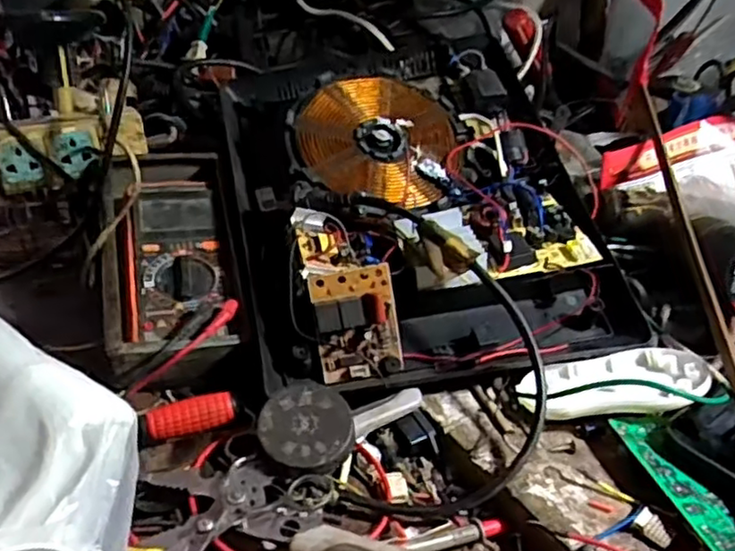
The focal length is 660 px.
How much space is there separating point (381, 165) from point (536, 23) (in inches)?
13.47

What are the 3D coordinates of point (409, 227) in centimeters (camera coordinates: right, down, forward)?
(3.0, -3.5, 48.5)

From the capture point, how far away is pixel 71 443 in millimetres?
301

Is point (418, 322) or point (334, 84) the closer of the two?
point (418, 322)

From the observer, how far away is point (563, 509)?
0.39m

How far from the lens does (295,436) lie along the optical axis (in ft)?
1.30

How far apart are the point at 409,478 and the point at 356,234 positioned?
0.18 meters

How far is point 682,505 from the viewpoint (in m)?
0.37

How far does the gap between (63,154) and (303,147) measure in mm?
201

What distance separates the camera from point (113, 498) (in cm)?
31.2

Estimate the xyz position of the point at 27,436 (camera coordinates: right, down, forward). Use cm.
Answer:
(-15.3, 7.2, 29.7)

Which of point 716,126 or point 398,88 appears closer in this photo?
point 398,88

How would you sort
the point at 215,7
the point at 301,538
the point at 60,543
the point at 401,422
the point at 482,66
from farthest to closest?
the point at 215,7 → the point at 482,66 → the point at 401,422 → the point at 301,538 → the point at 60,543

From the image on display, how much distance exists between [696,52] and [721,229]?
42.9cm

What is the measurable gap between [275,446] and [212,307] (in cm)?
13.5

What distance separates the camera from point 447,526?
391mm

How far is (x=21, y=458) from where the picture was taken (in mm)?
296

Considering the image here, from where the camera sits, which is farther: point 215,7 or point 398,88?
point 215,7

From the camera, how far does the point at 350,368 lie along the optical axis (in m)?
0.47

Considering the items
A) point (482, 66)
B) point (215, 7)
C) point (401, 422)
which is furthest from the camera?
point (215, 7)

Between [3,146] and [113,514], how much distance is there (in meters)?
0.35

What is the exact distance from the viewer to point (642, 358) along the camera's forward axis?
472mm

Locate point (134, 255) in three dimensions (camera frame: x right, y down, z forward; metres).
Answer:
(-0.182, -0.016, 0.519)
